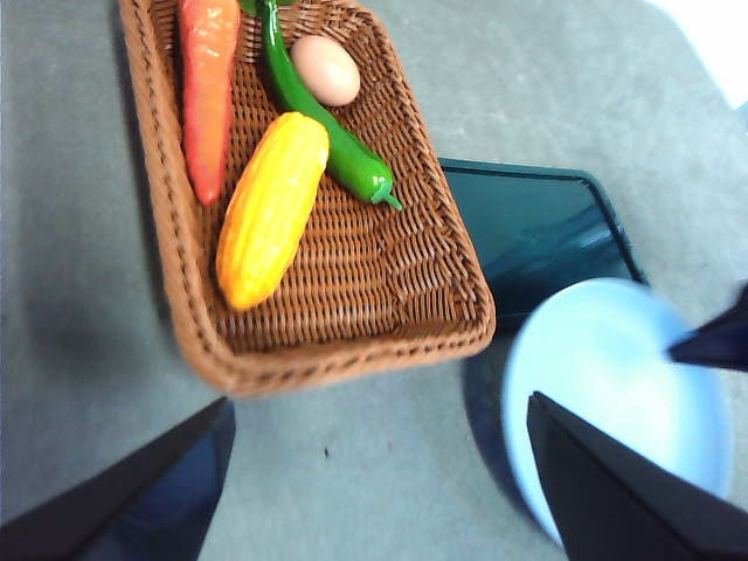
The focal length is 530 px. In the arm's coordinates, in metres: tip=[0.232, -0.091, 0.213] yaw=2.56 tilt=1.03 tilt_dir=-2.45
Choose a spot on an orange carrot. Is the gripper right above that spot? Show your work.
Orange carrot: pixel (207, 94)
Going straight down, the gripper lands at: (214, 539)
Gap right in the image ~ -0.058 m
Gap up in the image ~ 0.238 m
Image right, in the arm's axes = (cos(yaw), sin(yaw)) = (cos(2.56), sin(2.56)) = (-0.836, 0.549)
Image up, in the arm's axes = (-sin(yaw), cos(yaw)) = (-0.549, -0.836)
Move = gap right * image right + gap up * image up = -0.058 * (-0.836, 0.549) + 0.238 * (-0.549, -0.836) = (-0.082, -0.231) m
Goal = tip + move = (0.232, -0.091) + (-0.082, -0.231) = (0.150, -0.322) m
Distance to move = sqrt((-0.082)**2 + (-0.231)**2) = 0.245 m
Lined up (within 0.02 m)? 0.245 >= 0.02, so no
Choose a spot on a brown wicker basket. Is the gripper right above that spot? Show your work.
Brown wicker basket: pixel (351, 352)
Going straight down, the gripper lands at: (214, 539)
Gap right in the image ~ 0.042 m
Gap up in the image ~ 0.082 m
Image right, in the arm's axes = (cos(yaw), sin(yaw)) = (cos(2.56), sin(2.56)) = (-0.836, 0.549)
Image up, in the arm's axes = (-sin(yaw), cos(yaw)) = (-0.549, -0.836)
Move = gap right * image right + gap up * image up = 0.042 * (-0.836, 0.549) + 0.082 * (-0.549, -0.836) = (-0.080, -0.045) m
Goal = tip + move = (0.232, -0.091) + (-0.080, -0.045) = (0.152, -0.136) m
Distance to move = sqrt((-0.080)**2 + (-0.045)**2) = 0.092 m
Lined up (within 0.02 m)? 0.092 >= 0.02, so no
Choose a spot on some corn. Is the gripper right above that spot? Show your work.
Corn: pixel (270, 208)
Going straight down, the gripper lands at: (214, 539)
Gap right in the image ~ -0.010 m, ignoring height (the point only appears right of the landing spot because of the viewpoint)
Gap up in the image ~ 0.162 m
Image right, in the arm's axes = (cos(yaw), sin(yaw)) = (cos(2.56), sin(2.56)) = (-0.836, 0.549)
Image up, in the arm's axes = (-sin(yaw), cos(yaw)) = (-0.549, -0.836)
Move = gap right * image right + gap up * image up = -0.010 * (-0.836, 0.549) + 0.162 * (-0.549, -0.836) = (-0.081, -0.141) m
Goal = tip + move = (0.232, -0.091) + (-0.081, -0.141) = (0.151, -0.232) m
Distance to move = sqrt((-0.081)**2 + (-0.141)**2) = 0.163 m
Lined up (within 0.02 m)? 0.163 >= 0.02, so no
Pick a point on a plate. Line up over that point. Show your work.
Plate: pixel (609, 374)
Going straight down, the gripper lands at: (214, 539)
Gap right in the image ~ 0.295 m
Gap up in the image ~ 0.139 m
Image right, in the arm's axes = (cos(yaw), sin(yaw)) = (cos(2.56), sin(2.56)) = (-0.836, 0.549)
Image up, in the arm's axes = (-sin(yaw), cos(yaw)) = (-0.549, -0.836)
Move = gap right * image right + gap up * image up = 0.295 * (-0.836, 0.549) + 0.139 * (-0.549, -0.836) = (-0.323, 0.046) m
Goal = tip + move = (0.232, -0.091) + (-0.323, 0.046) = (-0.091, -0.045) m
Distance to move = sqrt((-0.323)**2 + 0.046**2) = 0.326 m
Lined up before the move (within 0.02 m)? 0.326 >= 0.02, so no
